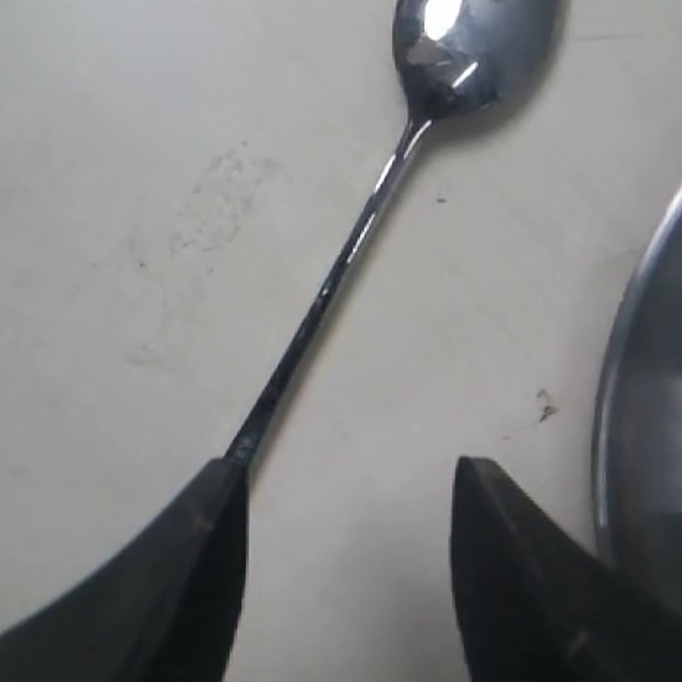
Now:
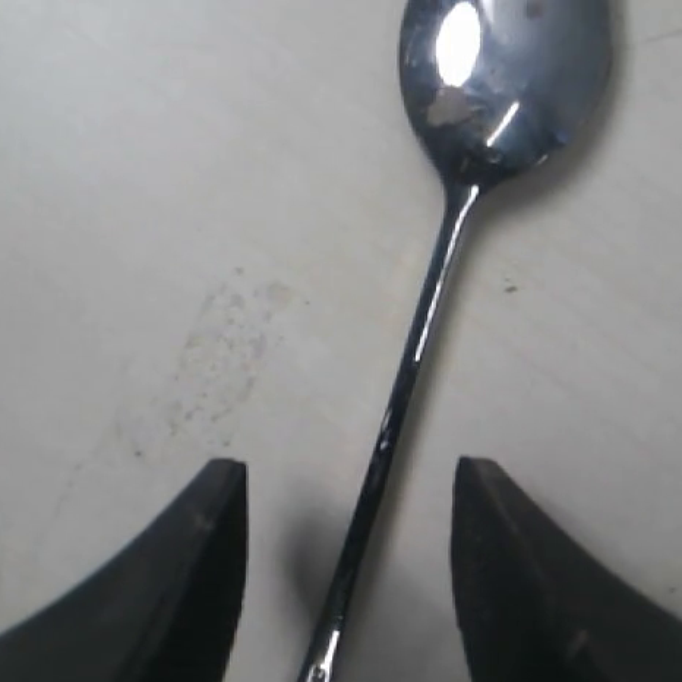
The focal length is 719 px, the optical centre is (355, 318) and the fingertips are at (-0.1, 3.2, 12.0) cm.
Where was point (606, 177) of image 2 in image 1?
[528, 133]
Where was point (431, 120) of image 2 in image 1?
[408, 59]
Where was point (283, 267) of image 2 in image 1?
[275, 148]
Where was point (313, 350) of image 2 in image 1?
[287, 213]
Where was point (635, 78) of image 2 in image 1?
[564, 64]
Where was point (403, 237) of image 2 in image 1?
[370, 145]
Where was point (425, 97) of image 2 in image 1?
[408, 41]
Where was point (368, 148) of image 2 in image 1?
[359, 71]
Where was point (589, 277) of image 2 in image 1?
[498, 203]
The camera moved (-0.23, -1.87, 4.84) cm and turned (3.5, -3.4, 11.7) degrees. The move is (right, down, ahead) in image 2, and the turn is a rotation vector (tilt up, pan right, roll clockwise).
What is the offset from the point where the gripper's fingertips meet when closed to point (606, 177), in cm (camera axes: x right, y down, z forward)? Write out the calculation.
Same point in image 1: (528, 133)
Lens distortion: small
Without the rotation = (528, 133) rotated by (-3.5, 3.4, -11.7) degrees = (534, 141)
Parallax in x = 534 − 606 = -72 px
Pixels from centre = 534 − 355 = 179 px
Depth = (focal length × move right − pixels from centre × move ahead) ÷ parallax = (719 × (-0.23) − 179 × 4.84) ÷ (-72) = (-165.37 − 866.36) ÷ (-72) = -1031.73 ÷ (-72) = 14.3 cm
Right of the camera = (x − centre x) × depth ÷ focal length = (606 − 355) × 14.3 ÷ 719 = 5.0 cm
Down from the camera = (y − centre y) × depth ÷ focal length = (177 − 318) × 14.3 ÷ 719 = -2.8 cm
Offset = (right, down, depth) − fingertips = (5.0, -2.8, 14.3) − (-0.1, 3.2, 12.0) = (5.1, -6.0, 2.3) cm
Is that point where the fingertips would close? no
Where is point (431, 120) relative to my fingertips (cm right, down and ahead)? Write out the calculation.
Same point in image 1: (408, 59)
Lens distortion: small
Without the rotation = (408, 59) rotated by (-3.5, 3.4, -11.7) degrees = (401, 97)
Parallax in x = 401 − 431 = -30 px
Pixels from centre = 401 − 355 = 46 px
Depth = (focal length × move right − pixels from centre × move ahead) ÷ parallax = (719 × (-0.23) − 46 × 4.84) ÷ (-30) = (-165.37 − 222.64) ÷ (-30) = -388.01 ÷ (-30) = 12.9 cm
Right of the camera = (x − centre x) × depth ÷ focal length = (431 − 355) × 12.9 ÷ 719 = 1.4 cm
Down from the camera = (y − centre y) × depth ÷ focal length = (120 − 318) × 12.9 ÷ 719 = -3.6 cm
Offset = (right, down, depth) − fingertips = (1.4, -3.6, 12.9) − (-0.1, 3.2, 12.0) = (1.5, -6.8, 0.9) cm
Is that point where the fingertips would close? no
